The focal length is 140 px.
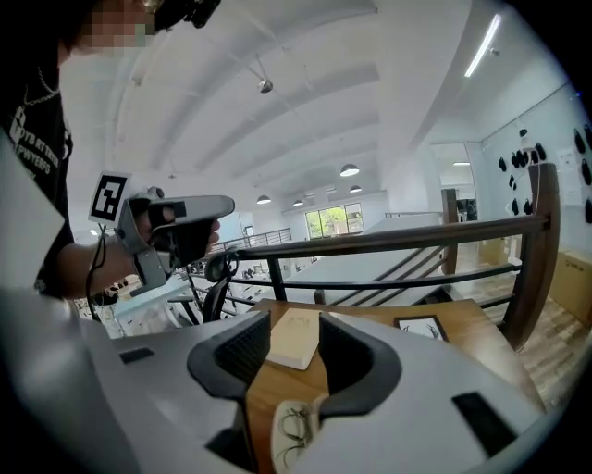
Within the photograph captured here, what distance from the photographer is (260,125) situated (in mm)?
2748

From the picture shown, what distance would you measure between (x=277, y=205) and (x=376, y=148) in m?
4.549

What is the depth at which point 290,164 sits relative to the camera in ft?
15.692

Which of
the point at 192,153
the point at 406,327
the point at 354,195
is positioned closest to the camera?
the point at 406,327

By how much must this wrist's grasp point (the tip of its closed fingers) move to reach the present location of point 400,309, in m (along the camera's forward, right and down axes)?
(0.315, 0.393, 0.201)

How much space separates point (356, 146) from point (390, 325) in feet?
17.422

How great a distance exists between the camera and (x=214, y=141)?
285.9 cm

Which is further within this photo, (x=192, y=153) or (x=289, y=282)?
(x=192, y=153)

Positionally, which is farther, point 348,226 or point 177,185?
point 348,226

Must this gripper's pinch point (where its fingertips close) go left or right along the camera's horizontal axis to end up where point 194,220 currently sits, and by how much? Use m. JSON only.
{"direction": "left", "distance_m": 0.115}

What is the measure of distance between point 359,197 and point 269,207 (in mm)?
4006

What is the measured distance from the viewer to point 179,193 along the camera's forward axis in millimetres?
3958

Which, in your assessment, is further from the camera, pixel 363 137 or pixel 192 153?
pixel 363 137

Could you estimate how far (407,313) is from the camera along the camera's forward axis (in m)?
0.389

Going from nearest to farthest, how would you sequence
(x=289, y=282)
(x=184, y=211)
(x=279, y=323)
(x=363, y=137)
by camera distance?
(x=184, y=211), (x=279, y=323), (x=289, y=282), (x=363, y=137)

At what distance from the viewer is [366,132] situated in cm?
323.0

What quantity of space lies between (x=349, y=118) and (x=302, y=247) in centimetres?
407.1

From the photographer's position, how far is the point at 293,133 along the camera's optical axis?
328.1 centimetres

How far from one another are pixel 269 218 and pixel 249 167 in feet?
7.333

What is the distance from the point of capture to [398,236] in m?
0.460

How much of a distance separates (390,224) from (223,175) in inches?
220.39

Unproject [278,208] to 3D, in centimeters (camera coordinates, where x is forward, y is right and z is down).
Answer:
(608.9, -78.2, -145.5)

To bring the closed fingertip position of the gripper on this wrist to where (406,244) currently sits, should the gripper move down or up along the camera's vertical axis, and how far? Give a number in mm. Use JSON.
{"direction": "up", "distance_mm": 41}

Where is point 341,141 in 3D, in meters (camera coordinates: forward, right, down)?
(3.676, 1.400, -3.104)

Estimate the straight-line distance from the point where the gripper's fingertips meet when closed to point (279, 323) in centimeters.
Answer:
42.2

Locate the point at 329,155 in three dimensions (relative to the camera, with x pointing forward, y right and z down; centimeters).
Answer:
(447.5, 119.0, -309.6)

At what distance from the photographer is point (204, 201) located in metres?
0.153
